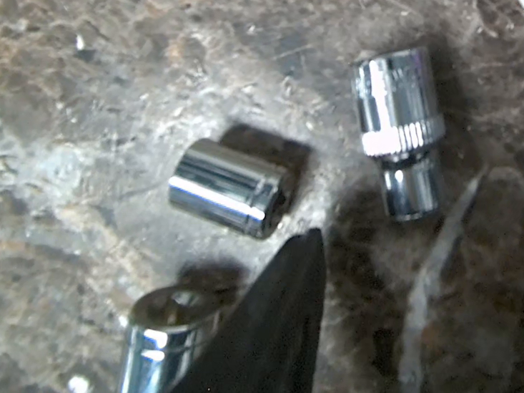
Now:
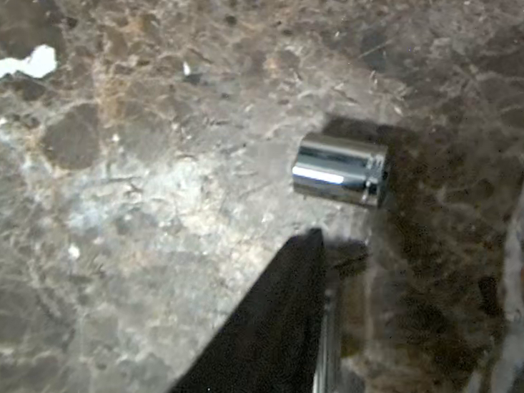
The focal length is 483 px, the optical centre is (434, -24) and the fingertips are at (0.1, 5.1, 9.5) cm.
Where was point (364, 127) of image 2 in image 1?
[268, 139]
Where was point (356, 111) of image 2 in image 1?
[262, 120]
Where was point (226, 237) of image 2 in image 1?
[101, 238]
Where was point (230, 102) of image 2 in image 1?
[123, 87]
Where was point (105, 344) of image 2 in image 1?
out of view
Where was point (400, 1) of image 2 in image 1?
[328, 0]
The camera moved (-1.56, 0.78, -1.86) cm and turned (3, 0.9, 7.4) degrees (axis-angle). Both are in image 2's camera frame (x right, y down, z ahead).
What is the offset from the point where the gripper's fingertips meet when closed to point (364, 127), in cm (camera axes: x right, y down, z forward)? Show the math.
In image 1: (268, 139)
Lens distortion: small
Corrected for the turn = (268, 139) rotated by (-3, -0.9, -7.4) degrees = (281, 190)
Parallax in x = 281 - 364 = -83 px
Pixels from centre = 281 - 434 = -153 px
Depth = (focal length * move right - pixels from centre * move ahead) / parallax = (483 * (-1.56) - (-153) * (-1.86)) / (-83) = (-753.48 - 284.58) / (-83) = -1038.06 / (-83) = 12.5 cm
Right of the camera ≈ -1.8 cm
Down from the camera ≈ 3.6 cm
From the fingertips = (right, down, depth) - fingertips = (-1.8, 3.6, 12.5) - (0.1, 5.1, 9.5) = (-1.9, -1.5, 3.0) cm
Is that point where the fingertips would close? no
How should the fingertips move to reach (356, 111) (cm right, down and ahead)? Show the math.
In image 1: (262, 120)
Lens distortion: small
Corrected for the turn = (262, 120) rotated by (-3, -0.9, -7.4) degrees = (272, 171)
Parallax in x = 272 - 356 = -84 px
Pixels from centre = 272 - 434 = -162 px
Depth = (focal length * move right - pixels from centre * move ahead) / parallax = (483 * (-1.56) - (-162) * (-1.86)) / (-84) = (-753.48 - 301.32) / (-84) = -1054.8 / (-84) = 12.6 cm
Right of the camera ≈ -2.0 cm
Down from the camera ≈ 3.3 cm
From the fingertips = (right, down, depth) - fingertips = (-2.0, 3.3, 12.6) - (0.1, 5.1, 9.5) = (-2.1, -1.8, 3.1) cm
Is that point where the fingertips would close? no
